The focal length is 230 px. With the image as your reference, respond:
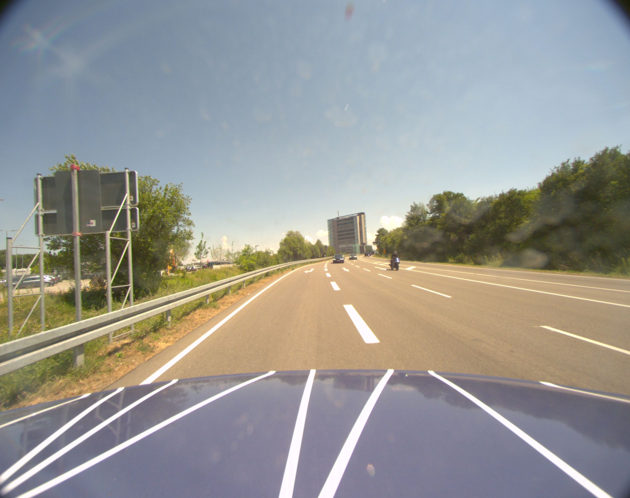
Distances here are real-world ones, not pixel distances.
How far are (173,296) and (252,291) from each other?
3.39 meters

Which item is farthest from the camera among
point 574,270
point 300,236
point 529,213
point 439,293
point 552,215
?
point 300,236

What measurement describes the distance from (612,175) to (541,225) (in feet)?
16.2

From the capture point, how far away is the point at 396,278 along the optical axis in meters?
14.5

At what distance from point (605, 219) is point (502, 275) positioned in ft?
29.1

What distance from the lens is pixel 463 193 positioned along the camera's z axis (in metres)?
35.7

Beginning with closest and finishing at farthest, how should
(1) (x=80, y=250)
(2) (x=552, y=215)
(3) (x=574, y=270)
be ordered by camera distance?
(1) (x=80, y=250), (3) (x=574, y=270), (2) (x=552, y=215)

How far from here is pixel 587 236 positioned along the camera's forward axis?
1595 centimetres

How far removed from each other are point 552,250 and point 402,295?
17.2m

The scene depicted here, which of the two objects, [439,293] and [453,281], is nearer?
[439,293]

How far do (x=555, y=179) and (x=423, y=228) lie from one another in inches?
842

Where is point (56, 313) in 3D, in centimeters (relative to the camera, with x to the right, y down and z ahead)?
(-1178, 295, 1030)

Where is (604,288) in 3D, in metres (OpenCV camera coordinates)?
(11.48, 1.56, 9.16)

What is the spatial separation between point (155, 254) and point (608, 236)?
2830cm

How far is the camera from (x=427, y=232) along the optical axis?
36.7 meters

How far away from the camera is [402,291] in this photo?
31.2 feet

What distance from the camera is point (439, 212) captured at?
1362 inches

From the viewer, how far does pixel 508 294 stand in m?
8.35

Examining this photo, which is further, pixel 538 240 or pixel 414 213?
pixel 414 213

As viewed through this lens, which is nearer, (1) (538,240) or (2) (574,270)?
(2) (574,270)

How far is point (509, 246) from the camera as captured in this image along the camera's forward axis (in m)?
21.9

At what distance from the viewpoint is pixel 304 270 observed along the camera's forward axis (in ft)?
76.8

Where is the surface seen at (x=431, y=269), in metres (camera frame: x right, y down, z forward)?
(10.22, 1.81, 20.23)
